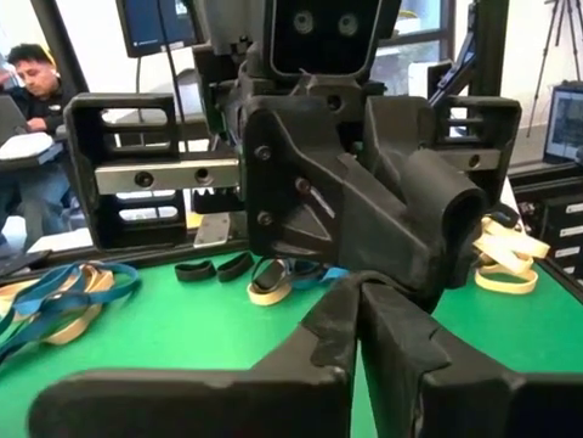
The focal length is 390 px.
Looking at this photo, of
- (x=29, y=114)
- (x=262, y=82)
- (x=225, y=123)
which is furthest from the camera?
(x=29, y=114)

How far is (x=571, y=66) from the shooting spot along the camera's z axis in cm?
304.4

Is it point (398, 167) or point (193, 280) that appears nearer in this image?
point (398, 167)

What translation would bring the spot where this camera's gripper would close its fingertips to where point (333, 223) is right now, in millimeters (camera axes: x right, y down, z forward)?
(-6, -19, 17)

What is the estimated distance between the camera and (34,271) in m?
0.614

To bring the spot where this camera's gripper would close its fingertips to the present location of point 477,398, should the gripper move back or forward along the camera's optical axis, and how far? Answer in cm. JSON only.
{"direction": "back", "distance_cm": 6.7}

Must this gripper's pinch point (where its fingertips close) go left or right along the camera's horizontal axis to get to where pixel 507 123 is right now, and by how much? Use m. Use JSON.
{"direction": "right", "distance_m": 0.080}

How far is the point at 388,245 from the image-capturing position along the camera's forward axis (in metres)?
0.099

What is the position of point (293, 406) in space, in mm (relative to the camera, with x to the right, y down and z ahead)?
(0, 17, 35)

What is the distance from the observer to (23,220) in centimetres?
237.7

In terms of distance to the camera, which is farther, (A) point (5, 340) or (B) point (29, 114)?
(B) point (29, 114)

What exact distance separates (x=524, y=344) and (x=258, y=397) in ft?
1.354

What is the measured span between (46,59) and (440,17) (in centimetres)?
279.1

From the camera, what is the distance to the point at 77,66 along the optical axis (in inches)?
37.01

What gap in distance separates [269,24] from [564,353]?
0.381 meters

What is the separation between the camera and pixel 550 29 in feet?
9.966

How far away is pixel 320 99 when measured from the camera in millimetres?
136

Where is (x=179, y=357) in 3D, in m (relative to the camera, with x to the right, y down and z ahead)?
(-0.119, 0.147, 0.427)

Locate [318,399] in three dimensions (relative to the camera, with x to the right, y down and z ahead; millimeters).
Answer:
(2, 16, 34)

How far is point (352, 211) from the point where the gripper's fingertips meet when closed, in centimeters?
2.3

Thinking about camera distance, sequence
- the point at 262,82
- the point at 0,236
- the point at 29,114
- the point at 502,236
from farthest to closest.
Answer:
1. the point at 0,236
2. the point at 29,114
3. the point at 502,236
4. the point at 262,82

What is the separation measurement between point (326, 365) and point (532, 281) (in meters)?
0.445

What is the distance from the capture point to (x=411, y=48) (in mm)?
3073

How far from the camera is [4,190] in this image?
2.206 meters

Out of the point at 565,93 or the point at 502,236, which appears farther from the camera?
the point at 565,93

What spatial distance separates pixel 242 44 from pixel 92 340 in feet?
1.343
